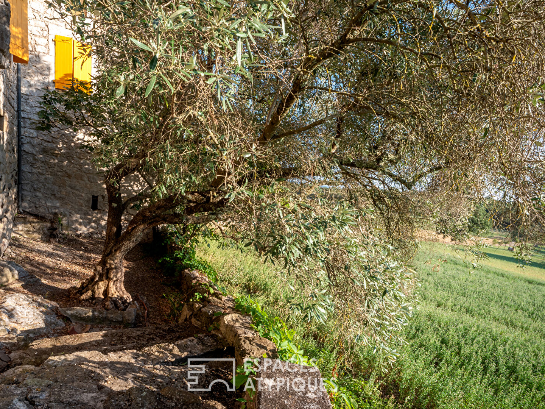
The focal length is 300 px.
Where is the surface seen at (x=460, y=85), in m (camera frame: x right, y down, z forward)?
(1.68, -1.06, 2.78)

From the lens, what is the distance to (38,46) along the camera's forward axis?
7127 mm

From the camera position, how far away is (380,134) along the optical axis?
3874 millimetres

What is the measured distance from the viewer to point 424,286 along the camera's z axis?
1069 cm

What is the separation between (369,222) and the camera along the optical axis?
3.81 meters

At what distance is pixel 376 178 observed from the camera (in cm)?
403

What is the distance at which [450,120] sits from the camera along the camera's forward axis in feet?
8.57

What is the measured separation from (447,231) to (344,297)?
2.95 metres

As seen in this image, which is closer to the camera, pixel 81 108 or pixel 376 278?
pixel 376 278

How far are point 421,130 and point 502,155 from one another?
761 millimetres

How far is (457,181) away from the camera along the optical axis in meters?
2.56

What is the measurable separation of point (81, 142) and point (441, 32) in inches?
315

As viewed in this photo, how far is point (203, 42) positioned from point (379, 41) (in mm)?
1606

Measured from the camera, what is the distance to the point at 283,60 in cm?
276

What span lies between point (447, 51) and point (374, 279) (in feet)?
7.55

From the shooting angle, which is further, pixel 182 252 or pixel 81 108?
pixel 182 252

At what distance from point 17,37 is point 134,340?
6041 mm

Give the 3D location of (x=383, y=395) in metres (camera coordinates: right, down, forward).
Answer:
(1.71, 2.96, 4.77)

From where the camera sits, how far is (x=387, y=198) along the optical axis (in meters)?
4.41

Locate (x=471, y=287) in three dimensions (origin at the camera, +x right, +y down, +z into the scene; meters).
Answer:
(7.97, 3.32, 12.47)

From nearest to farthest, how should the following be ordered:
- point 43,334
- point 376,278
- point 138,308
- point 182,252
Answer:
point 376,278 → point 43,334 → point 138,308 → point 182,252

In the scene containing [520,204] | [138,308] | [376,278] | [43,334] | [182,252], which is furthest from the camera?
[182,252]

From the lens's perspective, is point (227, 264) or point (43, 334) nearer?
point (43, 334)
